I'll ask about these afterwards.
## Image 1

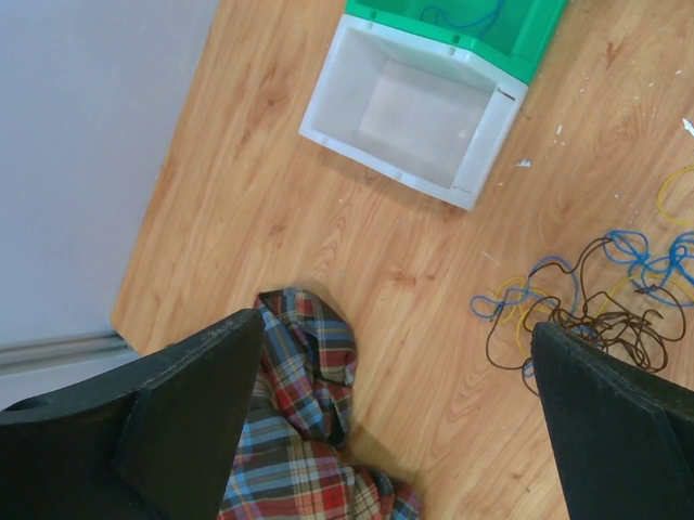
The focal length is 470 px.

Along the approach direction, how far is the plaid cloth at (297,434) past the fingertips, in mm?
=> 86 mm.
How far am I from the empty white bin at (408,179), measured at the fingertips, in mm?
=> 275 mm.
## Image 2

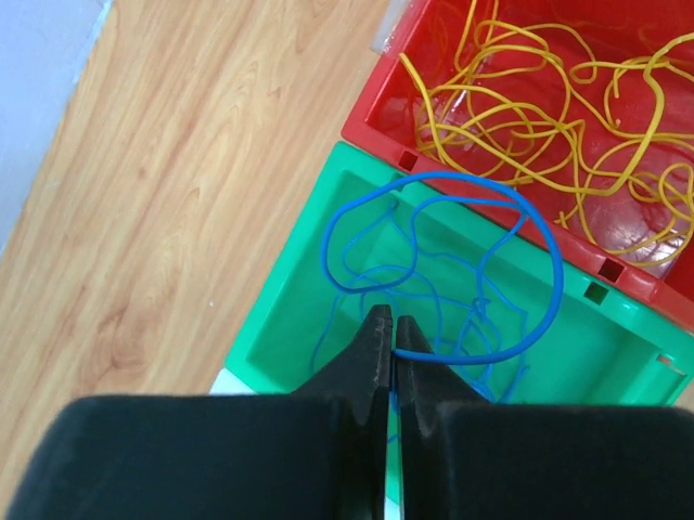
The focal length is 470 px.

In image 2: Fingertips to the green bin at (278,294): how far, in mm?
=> 83 mm.
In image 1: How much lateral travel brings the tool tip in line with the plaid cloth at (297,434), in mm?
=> 100 mm to the left.
